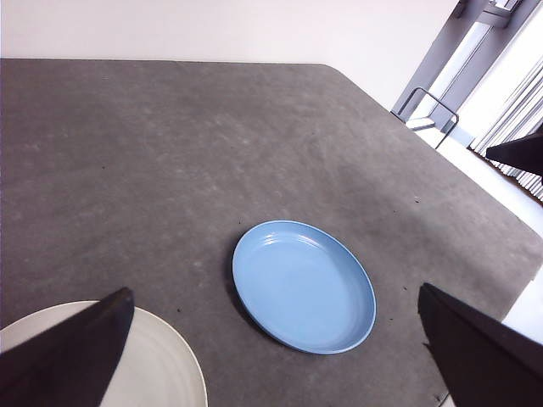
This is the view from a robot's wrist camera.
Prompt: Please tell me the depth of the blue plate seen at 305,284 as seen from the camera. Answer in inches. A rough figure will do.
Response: ~20 inches

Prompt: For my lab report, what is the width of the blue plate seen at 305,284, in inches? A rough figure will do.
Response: ~8 inches

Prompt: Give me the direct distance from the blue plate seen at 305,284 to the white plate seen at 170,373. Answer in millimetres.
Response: ~204 millimetres

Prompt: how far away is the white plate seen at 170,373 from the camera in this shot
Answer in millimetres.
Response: ~370 millimetres

